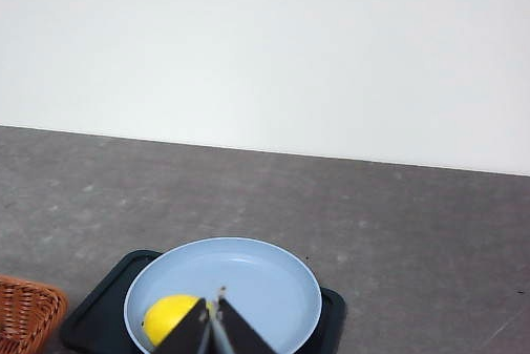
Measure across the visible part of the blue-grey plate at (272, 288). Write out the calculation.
Physical span ≈ 19.6 cm
Edges: (127, 293), (320, 299)
Span in the image = √((320 - 127)² + (299 - 293)²) = 193 px
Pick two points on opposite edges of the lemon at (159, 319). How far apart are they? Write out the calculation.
Physical span ≈ 4.9 cm
Edges: (146, 334), (183, 294)
Span in the image = √((183 - 146)² + (334 - 294)²) = 54 px
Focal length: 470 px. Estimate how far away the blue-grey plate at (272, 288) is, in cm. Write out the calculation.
Depth = focal length × physical span / span in the image = 470 × 19.6 / 193 = 47.7 cm
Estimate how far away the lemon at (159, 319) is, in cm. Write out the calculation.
Depth = focal length × physical span / span in the image = 470 × 4.9 / 54 = 42.6 cm
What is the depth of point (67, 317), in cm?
49.4
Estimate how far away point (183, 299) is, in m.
0.434
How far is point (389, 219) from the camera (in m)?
0.632
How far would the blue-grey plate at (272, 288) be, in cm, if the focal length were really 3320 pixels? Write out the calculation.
Depth = focal length × physical span / span in the image = 3320 × 19.6 / 193 = 337.2 cm
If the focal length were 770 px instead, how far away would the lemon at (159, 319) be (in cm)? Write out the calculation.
Depth = focal length × physical span / span in the image = 770 × 4.9 / 54 = 69.9 cm
